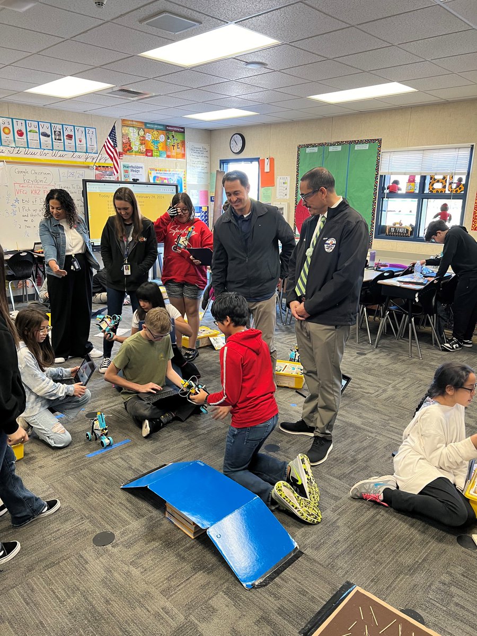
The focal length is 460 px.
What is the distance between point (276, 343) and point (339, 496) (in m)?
2.71

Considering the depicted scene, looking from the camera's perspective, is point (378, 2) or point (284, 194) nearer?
point (378, 2)

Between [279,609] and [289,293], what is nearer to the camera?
[279,609]

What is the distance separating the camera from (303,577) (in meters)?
1.85

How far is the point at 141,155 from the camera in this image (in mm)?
7977

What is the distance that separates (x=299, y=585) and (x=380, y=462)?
111 cm

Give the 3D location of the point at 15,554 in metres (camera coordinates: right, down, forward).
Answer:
(-0.94, 0.99, 1.93)

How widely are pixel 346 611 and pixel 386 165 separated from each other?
6087mm

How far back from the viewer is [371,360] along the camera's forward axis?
15.1 ft

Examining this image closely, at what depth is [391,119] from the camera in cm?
629

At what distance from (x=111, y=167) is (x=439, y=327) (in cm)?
562

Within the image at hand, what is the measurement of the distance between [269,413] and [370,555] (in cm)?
76

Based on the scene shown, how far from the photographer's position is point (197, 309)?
4285mm

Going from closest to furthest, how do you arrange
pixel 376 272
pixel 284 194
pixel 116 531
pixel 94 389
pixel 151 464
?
1. pixel 116 531
2. pixel 151 464
3. pixel 94 389
4. pixel 376 272
5. pixel 284 194

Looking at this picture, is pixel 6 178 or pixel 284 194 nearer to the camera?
pixel 6 178

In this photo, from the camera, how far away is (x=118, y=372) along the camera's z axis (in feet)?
10.5

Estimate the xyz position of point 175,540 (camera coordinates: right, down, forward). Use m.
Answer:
(-0.28, 0.99, 2.05)

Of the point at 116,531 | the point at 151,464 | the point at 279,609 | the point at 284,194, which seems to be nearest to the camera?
the point at 279,609

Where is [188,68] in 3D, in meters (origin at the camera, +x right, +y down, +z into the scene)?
(-0.48, -2.37, 4.36)

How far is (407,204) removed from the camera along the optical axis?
21.4 ft

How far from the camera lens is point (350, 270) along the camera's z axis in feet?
8.14

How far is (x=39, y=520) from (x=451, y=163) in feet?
19.8

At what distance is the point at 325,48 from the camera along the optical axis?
3729mm
